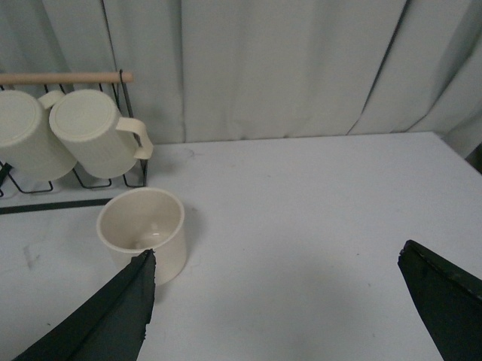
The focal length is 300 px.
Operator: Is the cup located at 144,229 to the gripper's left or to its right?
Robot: Left
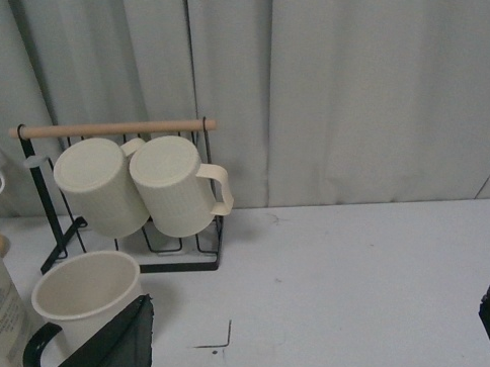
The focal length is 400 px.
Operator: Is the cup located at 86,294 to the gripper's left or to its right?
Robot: Left
